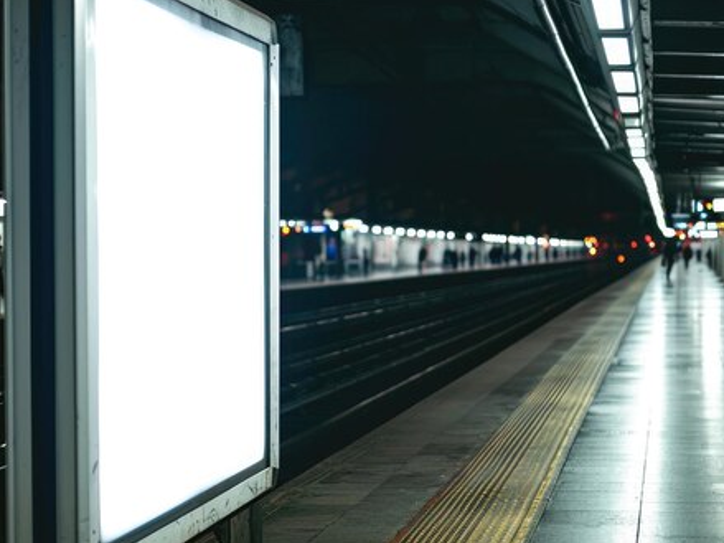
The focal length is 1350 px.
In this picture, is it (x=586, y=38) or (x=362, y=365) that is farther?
(x=362, y=365)

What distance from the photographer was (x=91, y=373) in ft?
12.7

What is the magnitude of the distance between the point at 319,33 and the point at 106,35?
19.0 m

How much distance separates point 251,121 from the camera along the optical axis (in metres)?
5.61

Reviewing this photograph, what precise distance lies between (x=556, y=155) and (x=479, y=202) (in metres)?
33.3

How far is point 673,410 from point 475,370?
5.78 metres

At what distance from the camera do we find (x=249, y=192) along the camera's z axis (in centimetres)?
562

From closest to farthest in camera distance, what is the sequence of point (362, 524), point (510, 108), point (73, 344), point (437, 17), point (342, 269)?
point (73, 344)
point (362, 524)
point (437, 17)
point (510, 108)
point (342, 269)

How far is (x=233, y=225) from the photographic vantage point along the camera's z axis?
5399mm

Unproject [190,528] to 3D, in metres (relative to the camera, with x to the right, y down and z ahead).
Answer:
(-0.61, 0.92, 4.80)

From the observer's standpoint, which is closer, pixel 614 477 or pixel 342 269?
pixel 614 477

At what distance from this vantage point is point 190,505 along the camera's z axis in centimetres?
483

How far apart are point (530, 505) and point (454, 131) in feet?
89.6

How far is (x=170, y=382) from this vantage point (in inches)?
184

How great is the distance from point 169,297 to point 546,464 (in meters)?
6.00

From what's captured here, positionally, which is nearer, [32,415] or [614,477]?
[32,415]

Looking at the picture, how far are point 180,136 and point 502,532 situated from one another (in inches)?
149

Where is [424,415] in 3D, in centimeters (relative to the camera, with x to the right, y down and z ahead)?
(64, 147, 1383)

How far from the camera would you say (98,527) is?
397cm

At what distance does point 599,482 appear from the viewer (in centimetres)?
938

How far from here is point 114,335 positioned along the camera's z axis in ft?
13.6

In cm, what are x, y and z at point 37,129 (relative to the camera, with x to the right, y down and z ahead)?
(-90, -39, 375)

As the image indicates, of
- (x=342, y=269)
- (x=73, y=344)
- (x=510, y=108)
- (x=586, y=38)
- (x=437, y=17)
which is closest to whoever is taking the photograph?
(x=73, y=344)
